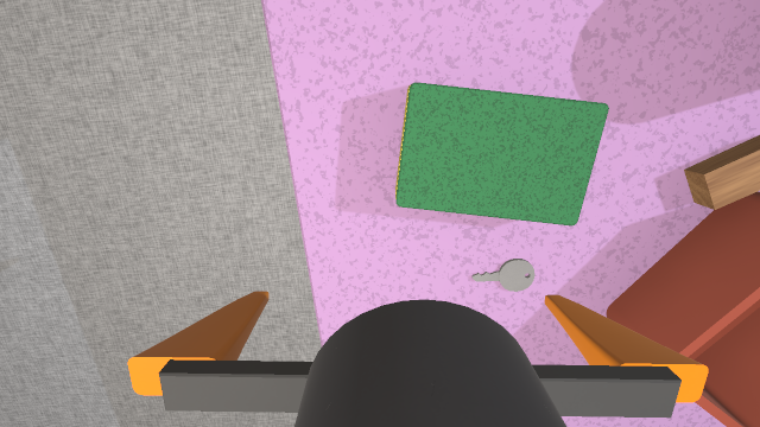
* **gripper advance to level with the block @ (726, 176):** 11.1 cm
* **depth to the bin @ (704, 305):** 23.0 cm
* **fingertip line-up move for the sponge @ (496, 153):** 5.8 cm to the right; 4.1 cm up
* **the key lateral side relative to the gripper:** Right
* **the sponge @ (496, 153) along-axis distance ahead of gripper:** 9.8 cm
